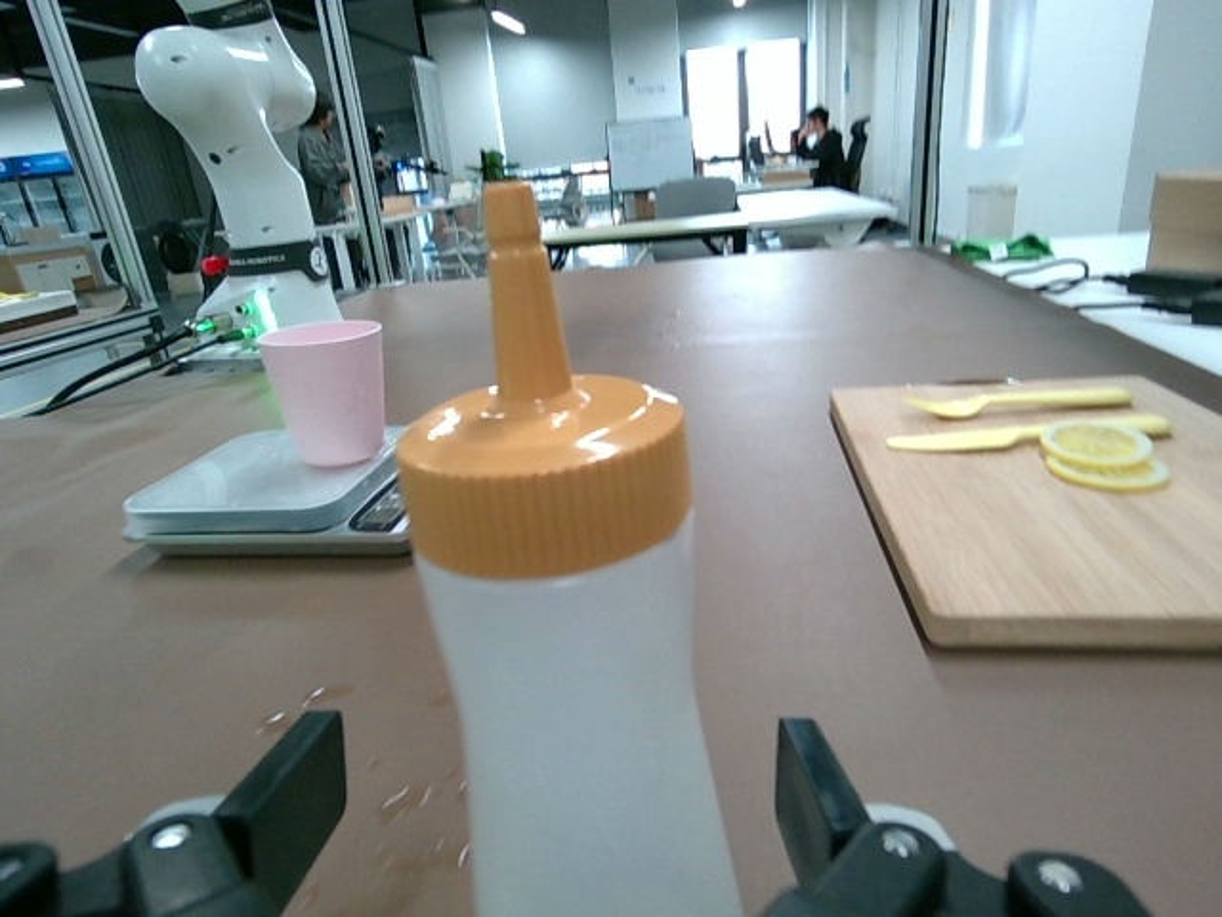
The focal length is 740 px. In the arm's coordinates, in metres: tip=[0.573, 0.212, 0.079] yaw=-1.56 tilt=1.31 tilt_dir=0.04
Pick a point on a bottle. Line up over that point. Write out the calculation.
Bottle: pixel (545, 482)
Going straight down, the gripper lands at: (567, 730)
Gap right in the picture ≈ 0.008 m (as if seen from straight overhead; perspective puts the point's pixel left of the landing spot)
Gap up in the picture ≈ -0.030 m (as if seen from straight overhead; perspective puts the point's pixel above the landing spot)
Picture right, in the arm's axes = (cos(yaw), sin(yaw)) = (cos(-1.56), sin(-1.56)) = (0.011, -1.000)
Picture up, in the arm's axes = (-sin(yaw), cos(yaw)) = (1.000, 0.011)
Move = gap right × picture right + gap up × picture up = 0.008 × (0.011, -1.000) + (-0.030) × (1.000, 0.011) = (-0.030, -0.008) m
Target = tip + move = (0.573, 0.212) + (-0.030, -0.008) = (0.543, 0.204) m
Length of the move = √((-0.030)² + (-0.008)²) = 0.031 m
Lined up already (within 0.02 m)? 0.031 ≥ 0.02, so no
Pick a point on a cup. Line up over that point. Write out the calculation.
Cup: pixel (325, 367)
Going straight down, the gripper lands at: (567, 730)
Gap right in the picture ≈ -0.160 m
Gap up in the picture ≈ 0.305 m
Picture right, in the arm's axes = (cos(yaw), sin(yaw)) = (cos(-1.56), sin(-1.56)) = (0.011, -1.000)
Picture up, in the arm's axes = (-sin(yaw), cos(yaw)) = (1.000, 0.011)
Move = gap right × picture right + gap up × picture up = -0.160 × (0.011, -1.000) + 0.305 × (1.000, 0.011) = (0.303, 0.163) m
Target = tip + move = (0.573, 0.212) + (0.303, 0.163) = (0.876, 0.375) m
Length of the move = √(0.303² + 0.163²) = 0.344 m
Lined up already (within 0.02 m)? 0.344 ≥ 0.02, so no
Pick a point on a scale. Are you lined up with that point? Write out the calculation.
Scale: pixel (249, 497)
Going straight down, the gripper lands at: (567, 730)
Gap right in the picture ≈ -0.214 m
Gap up in the picture ≈ 0.277 m
Picture right, in the arm's axes = (cos(yaw), sin(yaw)) = (cos(-1.56), sin(-1.56)) = (0.011, -1.000)
Picture up, in the arm's axes = (-sin(yaw), cos(yaw)) = (1.000, 0.011)
Move = gap right × picture right + gap up × picture up = -0.214 × (0.011, -1.000) + 0.277 × (1.000, 0.011) = (0.275, 0.217) m
Target = tip + move = (0.573, 0.212) + (0.275, 0.217) = (0.848, 0.429) m
Length of the move = √(0.275² + 0.217²) = 0.350 m
Lined up (within 0.02 m)? 0.350 ≥ 0.02, so no
